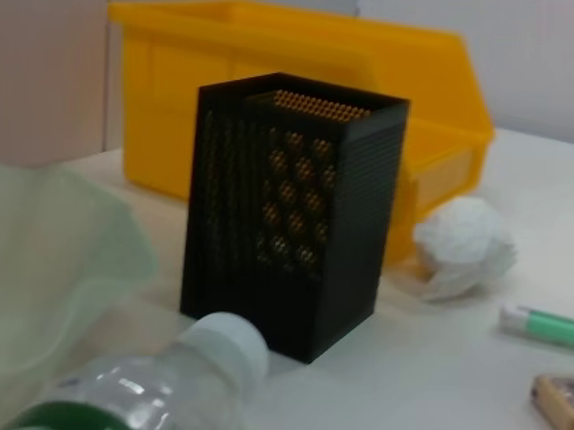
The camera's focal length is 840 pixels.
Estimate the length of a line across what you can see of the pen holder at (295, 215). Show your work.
Real size: about 9.7 cm
Opposite edges: (189, 200), (387, 235)
Size in the image = sqrt((387 - 189)^2 + (235 - 200)^2) = 201 px
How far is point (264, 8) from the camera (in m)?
0.62
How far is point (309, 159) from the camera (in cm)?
33.9
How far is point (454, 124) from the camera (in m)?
0.56
